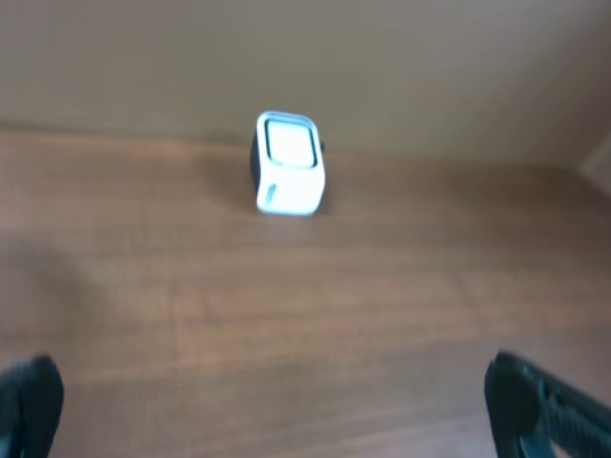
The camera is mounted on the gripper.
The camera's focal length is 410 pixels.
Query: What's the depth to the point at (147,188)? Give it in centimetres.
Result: It's about 52.9 centimetres away.
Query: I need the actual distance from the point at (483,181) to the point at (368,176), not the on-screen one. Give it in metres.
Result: roughly 0.251 metres
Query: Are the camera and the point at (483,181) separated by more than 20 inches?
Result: Yes
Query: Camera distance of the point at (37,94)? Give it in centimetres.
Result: 52.3 centimetres, roughly.
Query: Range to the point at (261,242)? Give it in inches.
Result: Roughly 20.4 inches from the viewpoint.
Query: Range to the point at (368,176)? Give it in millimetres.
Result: The point at (368,176) sits about 707 millimetres away.
